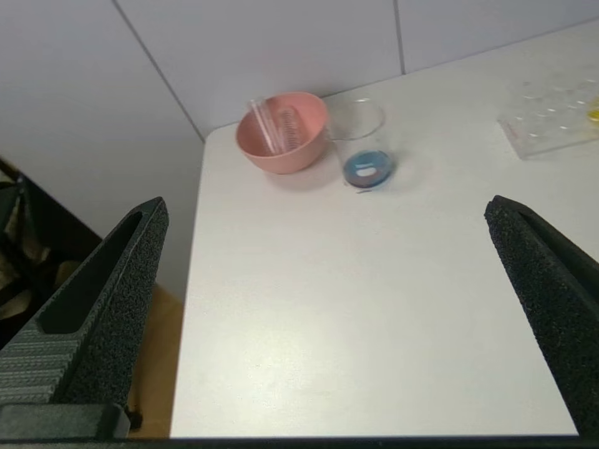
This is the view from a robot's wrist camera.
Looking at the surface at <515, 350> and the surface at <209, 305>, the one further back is the surface at <209, 305>.
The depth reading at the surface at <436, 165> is 57.8 cm.
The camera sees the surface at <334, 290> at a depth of 51.4 cm.
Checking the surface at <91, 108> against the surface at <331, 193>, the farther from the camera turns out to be the surface at <91, 108>.
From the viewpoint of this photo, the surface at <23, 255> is 105.9 cm away.
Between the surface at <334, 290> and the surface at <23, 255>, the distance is 95.0 cm.
